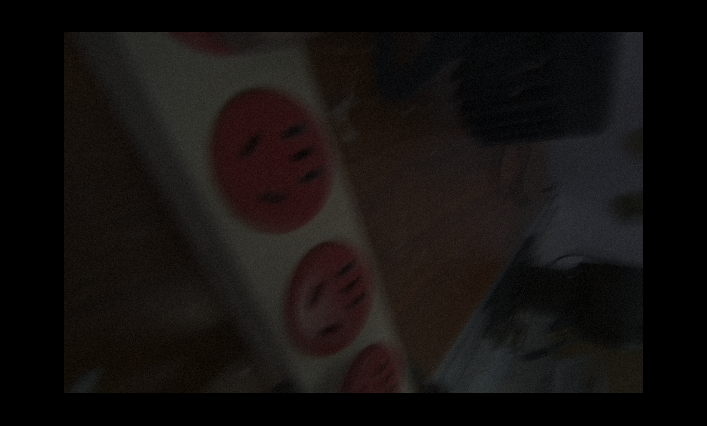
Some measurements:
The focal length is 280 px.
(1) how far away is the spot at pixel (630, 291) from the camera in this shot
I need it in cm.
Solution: 27.9 centimetres
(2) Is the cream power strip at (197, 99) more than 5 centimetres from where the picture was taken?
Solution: Yes
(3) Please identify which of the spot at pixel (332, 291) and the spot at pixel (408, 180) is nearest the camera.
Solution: The spot at pixel (332, 291)
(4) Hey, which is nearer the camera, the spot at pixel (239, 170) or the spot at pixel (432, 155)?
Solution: The spot at pixel (239, 170)
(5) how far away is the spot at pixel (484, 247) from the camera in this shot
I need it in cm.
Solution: 30.2 centimetres
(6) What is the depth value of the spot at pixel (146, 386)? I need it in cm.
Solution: 8.9 centimetres
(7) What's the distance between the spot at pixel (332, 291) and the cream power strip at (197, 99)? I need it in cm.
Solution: 6.2 centimetres
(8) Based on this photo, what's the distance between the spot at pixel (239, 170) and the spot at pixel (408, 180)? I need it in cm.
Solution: 13.6 centimetres
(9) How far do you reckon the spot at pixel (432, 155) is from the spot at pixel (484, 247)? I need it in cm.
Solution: 14.1 centimetres
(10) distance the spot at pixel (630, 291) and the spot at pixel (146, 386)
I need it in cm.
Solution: 39.6 centimetres
